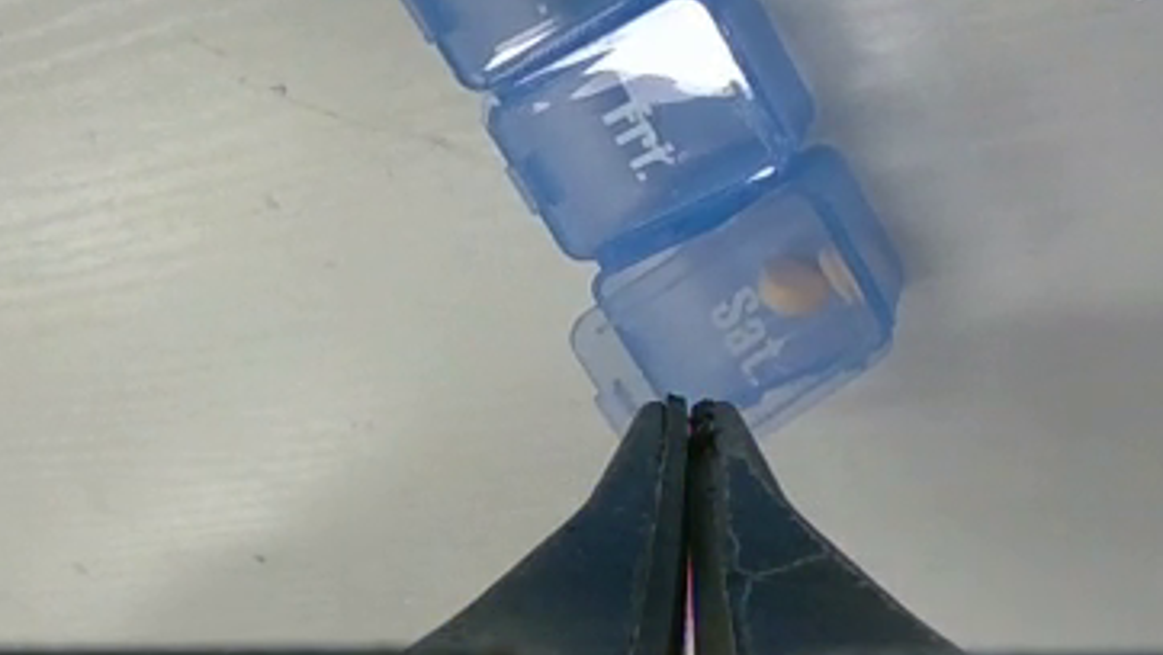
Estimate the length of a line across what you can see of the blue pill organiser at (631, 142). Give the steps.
Real span ≈ 3.0 cm
Opposite edges: (607, 34), (709, 224)
Span in the image = √((709 − 607)² + (224 − 34)²) = 216 px
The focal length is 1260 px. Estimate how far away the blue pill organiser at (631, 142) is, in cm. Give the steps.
Depth = focal length × real span ÷ span in the image = 1260 × 3.0 ÷ 216 = 17.5 cm
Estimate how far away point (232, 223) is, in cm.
23.3
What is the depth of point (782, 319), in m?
0.181
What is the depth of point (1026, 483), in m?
0.205
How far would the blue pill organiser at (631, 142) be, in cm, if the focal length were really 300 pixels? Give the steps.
Depth = focal length × real span ÷ span in the image = 300 × 3.0 ÷ 216 = 4.2 cm
